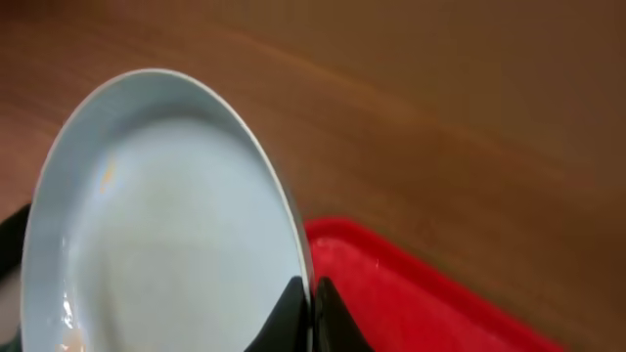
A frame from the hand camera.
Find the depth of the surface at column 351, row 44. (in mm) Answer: 427 millimetres
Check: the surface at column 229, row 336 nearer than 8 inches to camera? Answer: yes
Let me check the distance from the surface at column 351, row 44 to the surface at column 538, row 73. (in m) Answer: 0.224 metres
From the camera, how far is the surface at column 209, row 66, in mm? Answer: 423 millimetres
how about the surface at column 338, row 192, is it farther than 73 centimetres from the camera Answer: no
